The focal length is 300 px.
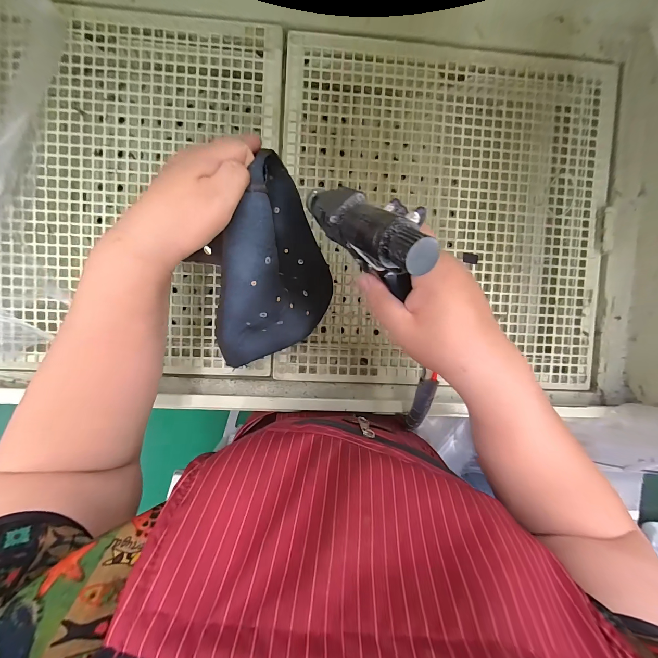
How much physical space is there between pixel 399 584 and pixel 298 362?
0.271 meters

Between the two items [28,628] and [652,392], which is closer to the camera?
[28,628]

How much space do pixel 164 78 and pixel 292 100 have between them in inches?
6.29

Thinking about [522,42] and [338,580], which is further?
[522,42]

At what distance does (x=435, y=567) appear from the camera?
16.6cm

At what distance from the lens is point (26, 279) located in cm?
37.9

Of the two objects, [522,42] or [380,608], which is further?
[522,42]

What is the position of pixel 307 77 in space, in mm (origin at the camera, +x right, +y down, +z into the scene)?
(-28, -321, 386)

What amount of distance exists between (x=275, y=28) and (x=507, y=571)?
589 mm

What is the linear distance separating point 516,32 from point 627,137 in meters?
0.210

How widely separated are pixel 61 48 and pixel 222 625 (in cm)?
57.7

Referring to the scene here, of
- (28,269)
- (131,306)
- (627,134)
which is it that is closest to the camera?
(131,306)

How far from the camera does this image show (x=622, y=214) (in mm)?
419

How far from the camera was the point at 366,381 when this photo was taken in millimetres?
408

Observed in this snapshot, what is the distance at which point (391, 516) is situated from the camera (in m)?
0.190

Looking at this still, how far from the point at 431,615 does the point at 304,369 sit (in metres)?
0.283

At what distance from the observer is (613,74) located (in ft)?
1.344

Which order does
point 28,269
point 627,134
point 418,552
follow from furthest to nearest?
point 627,134, point 28,269, point 418,552

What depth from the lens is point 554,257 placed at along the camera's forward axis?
0.415 meters

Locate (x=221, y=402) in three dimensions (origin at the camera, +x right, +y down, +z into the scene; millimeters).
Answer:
(-130, 89, 366)

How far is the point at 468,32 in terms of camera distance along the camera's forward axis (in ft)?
1.301

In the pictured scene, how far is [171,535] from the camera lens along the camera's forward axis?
0.529 ft

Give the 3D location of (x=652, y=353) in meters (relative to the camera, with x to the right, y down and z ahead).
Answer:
(0.422, 0.032, 0.395)
